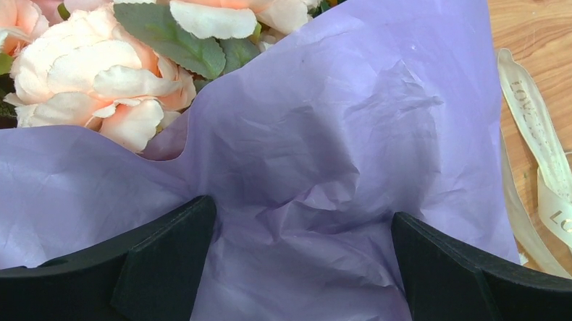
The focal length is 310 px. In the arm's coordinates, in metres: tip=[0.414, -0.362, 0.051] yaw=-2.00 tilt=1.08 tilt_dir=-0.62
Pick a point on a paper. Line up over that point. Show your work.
Paper: at (345, 133)
Where the gripper would land: (300, 215)
Gap right in the picture ≈ 0.001 m
Gap up in the picture ≈ 0.027 m
Picture right, in the arm's axes = (cos(yaw), sin(yaw)) = (cos(-2.00), sin(-2.00)) = (-0.416, -0.909)
Picture up, in the arm's axes = (-sin(yaw), cos(yaw)) = (0.909, -0.416)
Move = gap right × picture right + gap up × picture up = 0.001 × (-0.416, -0.909) + 0.027 × (0.909, -0.416) = (0.024, -0.012) m
Goal = tip + move = (0.414, -0.362) + (0.024, -0.012) = (0.438, -0.374) m
Distance to move = √(0.024² + (-0.012)²) = 0.027 m
Lined up to begin with (within 0.02 m)? 0.027 ≥ 0.02, so no
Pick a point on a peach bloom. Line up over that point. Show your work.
Peach bloom: at (97, 83)
Where the gripper would land: (300, 215)
Gap right in the picture ≈ -0.084 m
Gap up in the picture ≈ 0.041 m
Picture right, in the arm's axes = (cos(yaw), sin(yaw)) = (cos(-2.00), sin(-2.00)) = (-0.416, -0.909)
Picture up, in the arm's axes = (-sin(yaw), cos(yaw)) = (0.909, -0.416)
Move = gap right × picture right + gap up × picture up = -0.084 × (-0.416, -0.909) + 0.041 × (0.909, -0.416) = (0.072, 0.059) m
Goal = tip + move = (0.414, -0.362) + (0.072, 0.059) = (0.486, -0.303) m
Distance to move = √(0.072² + 0.059²) = 0.093 m
Lined up to begin with (within 0.02 m)? 0.093 ≥ 0.02, so no
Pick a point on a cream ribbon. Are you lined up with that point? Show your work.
Cream ribbon: at (564, 215)
Where the gripper would land: (300, 215)
Gap right in the picture ≈ 0.212 m
Gap up in the picture ≈ 0.008 m
Picture right, in the arm's axes = (cos(yaw), sin(yaw)) = (cos(-2.00), sin(-2.00)) = (-0.416, -0.909)
Picture up, in the arm's axes = (-sin(yaw), cos(yaw)) = (0.909, -0.416)
Move = gap right × picture right + gap up × picture up = 0.212 × (-0.416, -0.909) + 0.008 × (0.909, -0.416) = (-0.081, -0.196) m
Goal = tip + move = (0.414, -0.362) + (-0.081, -0.196) = (0.333, -0.558) m
Distance to move = √((-0.081)² + (-0.196)²) = 0.212 m
Lined up (within 0.02 m)? 0.212 ≥ 0.02, so no
